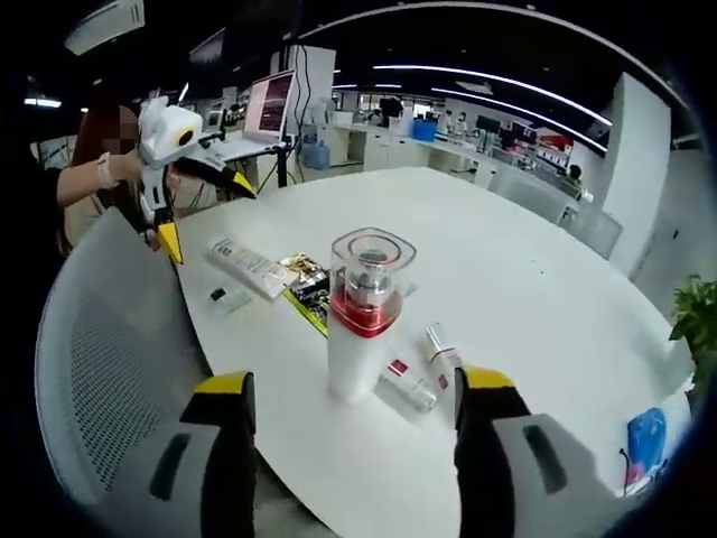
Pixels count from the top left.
What's the length of the vector from the surface at 373,149 to the surface at 238,355 in m?
3.128
What's the length of the vector from the surface at 360,158 to the surface at 387,163 in m?
1.196
What's the length of the vector from the surface at 207,139 to the surface at 263,291 in m?
1.366
What depth would a depth sensor at the camera report for the surface at 387,163 in m?
2.769
Determine whether the surface at 238,355 or the surface at 207,139 is closer to the camera.
surface at 238,355
Quick one: the surface at 360,158 or the surface at 373,149, which is farther out from the camera?
surface at 360,158
Find the distance between the surface at 263,291 and the camera. In m, please.
0.310
